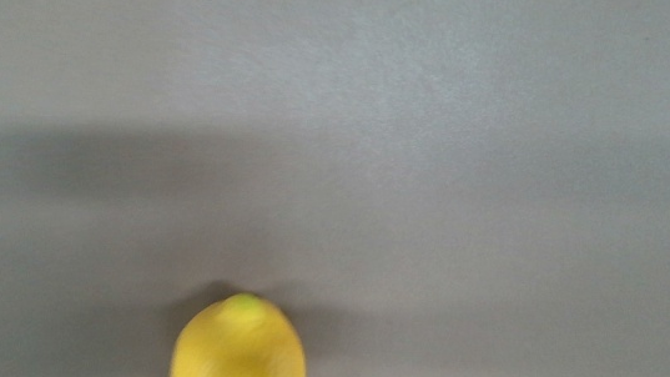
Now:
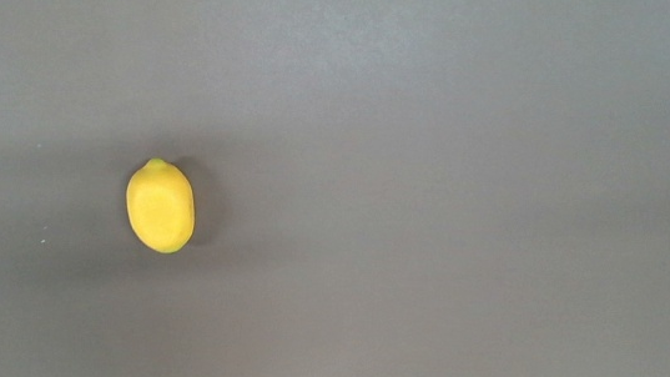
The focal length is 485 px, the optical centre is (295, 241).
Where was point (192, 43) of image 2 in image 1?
[331, 65]
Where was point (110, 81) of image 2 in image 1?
[148, 128]
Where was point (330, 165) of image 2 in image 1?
[551, 322]
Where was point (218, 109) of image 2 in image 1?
[362, 202]
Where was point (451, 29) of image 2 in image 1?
out of view
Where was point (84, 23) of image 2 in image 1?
[107, 0]
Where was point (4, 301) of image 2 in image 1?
out of view
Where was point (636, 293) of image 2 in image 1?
out of view
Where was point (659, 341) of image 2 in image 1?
out of view
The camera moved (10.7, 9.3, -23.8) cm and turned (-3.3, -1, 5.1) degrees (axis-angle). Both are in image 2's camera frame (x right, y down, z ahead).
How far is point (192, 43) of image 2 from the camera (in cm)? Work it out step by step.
In image 1: (331, 65)
Lens distortion: small
With the camera's turn undone = (331, 65) rotated by (3.3, 1, -5.1) degrees = (323, 30)
Shift in x = 323 − 192 = 131 px
Pixels from centre = 323 − 295 = 28 px
Depth = (focal length × move right − pixels from centre × move ahead) / shift = (485 × 10.7 − 28 × (-23.8)) / 131 = (5189.5 − (-666.4)) / 131 = 5855.9 / 131 = 44.7 cm
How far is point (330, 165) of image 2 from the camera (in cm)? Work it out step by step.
In image 1: (551, 322)
Lens distortion: small
With the camera's turn undone = (551, 322) rotated by (3.3, 1, -5.1) degrees = (565, 271)
Shift in x = 565 − 330 = 235 px
Pixels from centre = 565 − 295 = 270 px
Depth = (focal length × move right − pixels from centre × move ahead) / shift = (485 × 10.7 − 270 × (-23.8)) / 235 = (5189.5 − (-6426)) / 235 = 11615.5 / 235 = 49.4 cm
